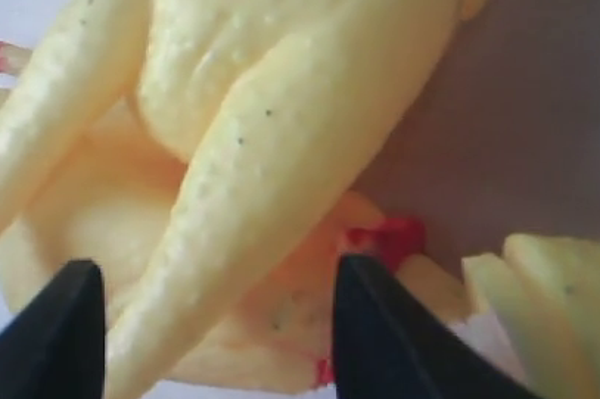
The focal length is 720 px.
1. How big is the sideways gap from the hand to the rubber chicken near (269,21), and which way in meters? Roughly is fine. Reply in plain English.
The TCP must translate sideways to align with the rubber chicken near (269,21), by 0.01 meters right.
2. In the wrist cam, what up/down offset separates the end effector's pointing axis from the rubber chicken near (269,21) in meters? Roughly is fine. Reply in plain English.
To bring the jaws onto the rubber chicken near (269,21) vertically in the wrist view, the gripper should travel 0.04 meters up.
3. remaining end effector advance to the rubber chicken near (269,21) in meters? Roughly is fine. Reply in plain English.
The axial distance from the jaws to the rubber chicken near (269,21) is 0.05 meters.
